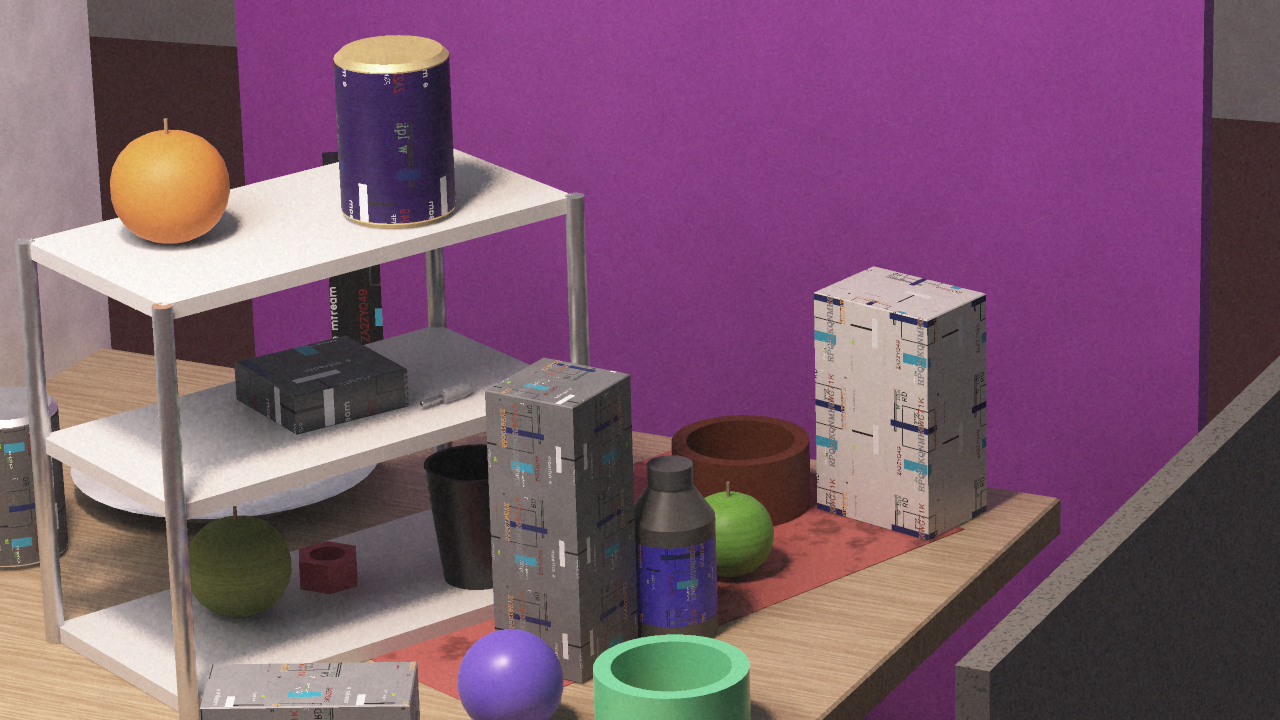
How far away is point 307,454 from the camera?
3026 mm

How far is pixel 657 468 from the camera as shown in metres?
3.058

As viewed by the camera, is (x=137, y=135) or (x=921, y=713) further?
(x=137, y=135)

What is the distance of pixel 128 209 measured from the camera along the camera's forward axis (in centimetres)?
298.2

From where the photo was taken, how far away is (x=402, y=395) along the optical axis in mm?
3096

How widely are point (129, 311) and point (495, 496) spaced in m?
3.036

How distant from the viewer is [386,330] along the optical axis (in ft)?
12.569

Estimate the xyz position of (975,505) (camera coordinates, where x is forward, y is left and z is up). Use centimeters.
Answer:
(327.2, -23.3, -10.1)

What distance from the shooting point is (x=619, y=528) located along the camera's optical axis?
3.038 m

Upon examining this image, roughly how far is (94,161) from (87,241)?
0.591 meters

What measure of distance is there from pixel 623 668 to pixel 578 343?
0.253 metres

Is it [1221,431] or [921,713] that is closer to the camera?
[1221,431]

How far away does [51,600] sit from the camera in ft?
10.183

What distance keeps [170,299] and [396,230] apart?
181 mm

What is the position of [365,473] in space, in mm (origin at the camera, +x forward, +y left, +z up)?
(3328, 194, -80)

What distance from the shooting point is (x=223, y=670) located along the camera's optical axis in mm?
2895
